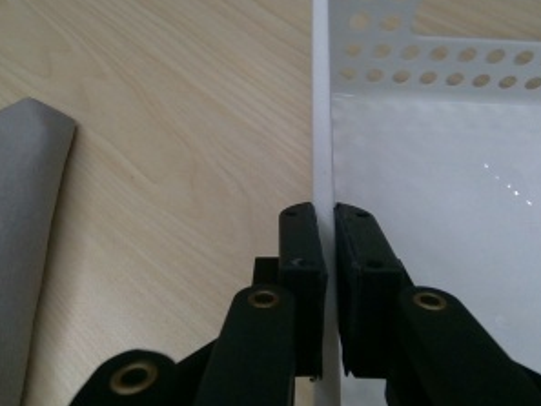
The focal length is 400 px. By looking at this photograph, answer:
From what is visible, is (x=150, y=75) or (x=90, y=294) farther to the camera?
(x=150, y=75)

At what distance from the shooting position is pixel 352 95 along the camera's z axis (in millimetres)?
227

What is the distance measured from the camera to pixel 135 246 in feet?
0.648

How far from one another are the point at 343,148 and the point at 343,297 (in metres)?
0.144

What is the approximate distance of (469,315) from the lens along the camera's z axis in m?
0.062

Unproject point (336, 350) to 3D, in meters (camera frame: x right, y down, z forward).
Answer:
(0.014, 0.031, 0.082)

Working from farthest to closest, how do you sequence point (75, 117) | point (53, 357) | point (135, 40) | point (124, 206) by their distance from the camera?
point (135, 40)
point (75, 117)
point (124, 206)
point (53, 357)

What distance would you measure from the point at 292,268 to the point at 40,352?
0.159 meters

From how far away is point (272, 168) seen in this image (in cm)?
21.0

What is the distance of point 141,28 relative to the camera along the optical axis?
0.877 feet

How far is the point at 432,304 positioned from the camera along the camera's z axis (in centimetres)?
6.8

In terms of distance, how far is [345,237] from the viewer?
8.4 centimetres

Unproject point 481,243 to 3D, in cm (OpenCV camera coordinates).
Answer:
(10.1, 1.9, 18.6)

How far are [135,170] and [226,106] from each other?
2.47 inches

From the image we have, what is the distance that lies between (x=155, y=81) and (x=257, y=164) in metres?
0.090

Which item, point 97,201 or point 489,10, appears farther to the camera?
point 489,10

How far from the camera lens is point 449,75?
209mm

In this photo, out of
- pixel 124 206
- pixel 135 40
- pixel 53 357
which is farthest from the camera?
pixel 135 40

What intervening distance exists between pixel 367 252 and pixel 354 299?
1.0cm

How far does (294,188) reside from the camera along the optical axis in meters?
0.204

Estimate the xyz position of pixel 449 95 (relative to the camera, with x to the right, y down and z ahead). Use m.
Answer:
(0.101, -0.061, 0.220)

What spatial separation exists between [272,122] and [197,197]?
0.060 meters

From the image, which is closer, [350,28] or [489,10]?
[350,28]
